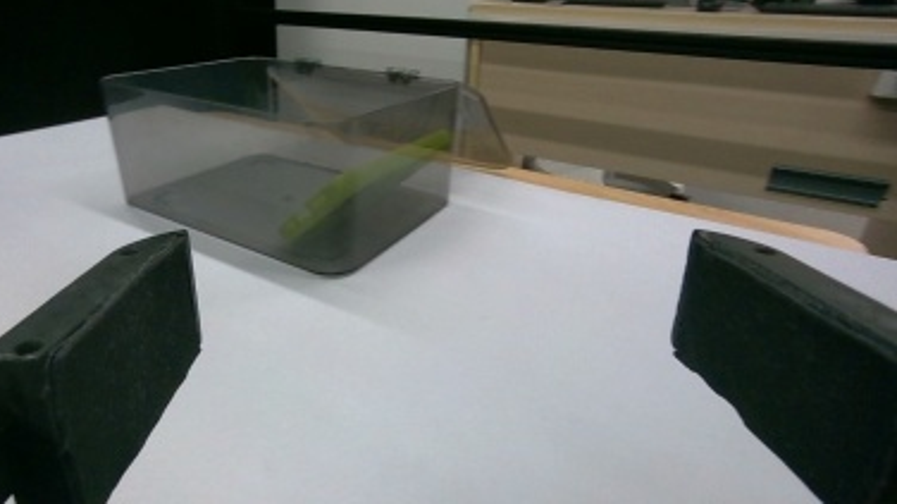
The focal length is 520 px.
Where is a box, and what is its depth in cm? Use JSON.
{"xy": [287, 154], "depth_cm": 30.0}
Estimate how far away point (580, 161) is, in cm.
147.6
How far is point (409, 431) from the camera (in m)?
0.210
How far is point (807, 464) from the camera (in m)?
0.069
